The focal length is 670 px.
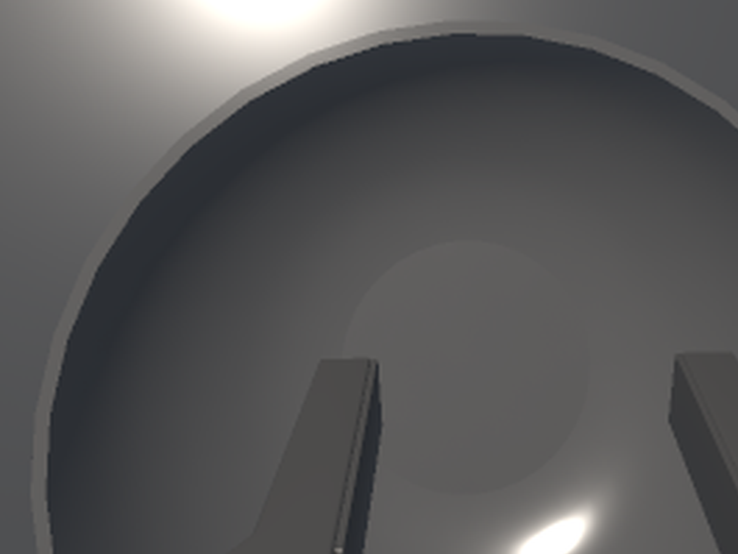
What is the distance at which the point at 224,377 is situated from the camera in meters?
0.203

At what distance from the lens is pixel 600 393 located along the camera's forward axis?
0.687 feet

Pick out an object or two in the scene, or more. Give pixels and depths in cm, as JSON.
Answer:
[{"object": "bowl", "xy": [502, 388], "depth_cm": 21.3}]

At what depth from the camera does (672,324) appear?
0.194 m

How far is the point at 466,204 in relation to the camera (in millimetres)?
202
